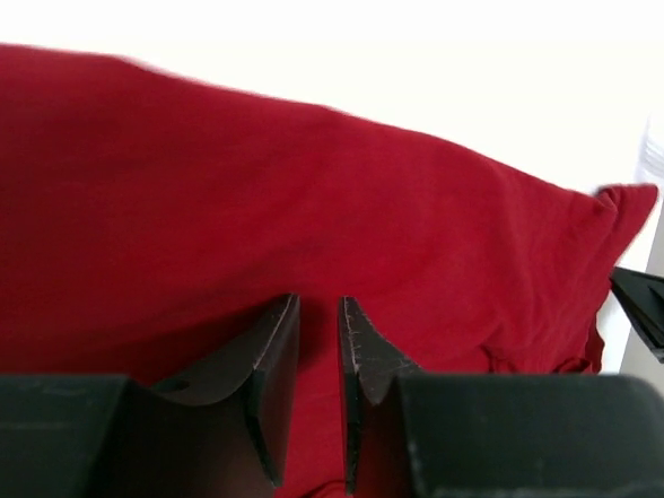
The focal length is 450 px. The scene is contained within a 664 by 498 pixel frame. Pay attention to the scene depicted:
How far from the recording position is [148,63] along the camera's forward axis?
4.45 inches

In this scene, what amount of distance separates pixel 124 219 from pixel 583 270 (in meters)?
0.350

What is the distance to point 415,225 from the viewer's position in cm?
18.4

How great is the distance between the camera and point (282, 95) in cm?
14.3

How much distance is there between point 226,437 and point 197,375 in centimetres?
2.3

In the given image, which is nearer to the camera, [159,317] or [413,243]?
[159,317]

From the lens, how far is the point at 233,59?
0.424ft

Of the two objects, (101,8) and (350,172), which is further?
(350,172)

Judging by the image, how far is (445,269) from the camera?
207 mm

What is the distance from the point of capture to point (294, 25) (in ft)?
0.464

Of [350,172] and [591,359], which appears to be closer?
[350,172]

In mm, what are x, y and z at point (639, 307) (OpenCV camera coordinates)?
(288, 55, 410)

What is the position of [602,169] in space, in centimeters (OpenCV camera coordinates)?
(23.9, -7.0, 38.8)

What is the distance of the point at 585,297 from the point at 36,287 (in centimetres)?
40.1

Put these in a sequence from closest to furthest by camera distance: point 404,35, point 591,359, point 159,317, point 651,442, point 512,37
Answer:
point 651,442 → point 159,317 → point 404,35 → point 512,37 → point 591,359

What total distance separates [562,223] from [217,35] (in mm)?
278

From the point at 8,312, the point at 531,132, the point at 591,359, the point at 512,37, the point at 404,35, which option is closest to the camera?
the point at 8,312

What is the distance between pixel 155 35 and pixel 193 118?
0.023m

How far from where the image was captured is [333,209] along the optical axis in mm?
152

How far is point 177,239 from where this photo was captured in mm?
118

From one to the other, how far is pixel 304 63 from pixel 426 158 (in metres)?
0.065

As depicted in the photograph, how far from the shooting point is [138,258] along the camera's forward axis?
113 millimetres

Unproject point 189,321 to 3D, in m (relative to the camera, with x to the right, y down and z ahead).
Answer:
(-0.041, 0.021, 0.127)
